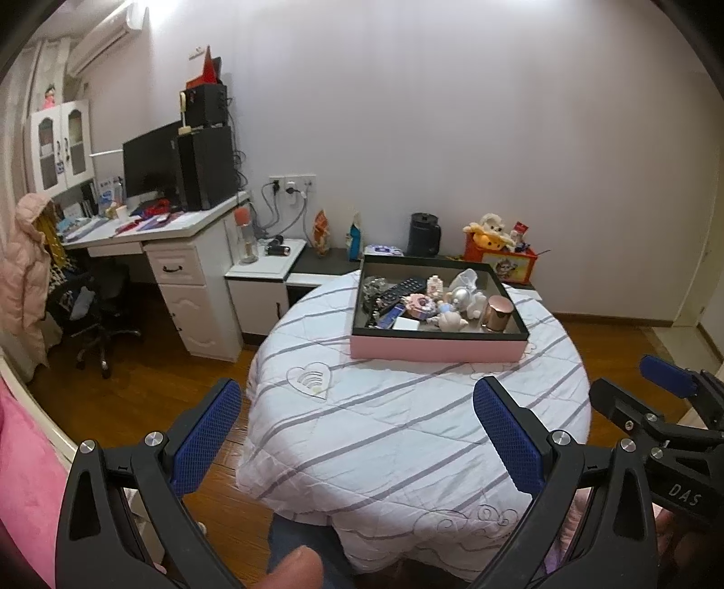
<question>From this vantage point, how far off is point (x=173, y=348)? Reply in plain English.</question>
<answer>Estimated at 136.6 centimetres.</answer>
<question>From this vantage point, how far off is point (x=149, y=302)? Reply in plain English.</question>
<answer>Estimated at 172.2 centimetres.</answer>
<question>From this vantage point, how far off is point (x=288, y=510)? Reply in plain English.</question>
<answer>Estimated at 31.1 centimetres.</answer>
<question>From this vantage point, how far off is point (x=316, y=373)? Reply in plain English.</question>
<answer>Estimated at 38.8 centimetres.</answer>
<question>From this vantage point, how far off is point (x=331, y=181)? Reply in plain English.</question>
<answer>Estimated at 127.6 centimetres.</answer>
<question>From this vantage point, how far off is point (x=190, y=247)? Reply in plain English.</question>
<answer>Estimated at 93.3 centimetres.</answer>
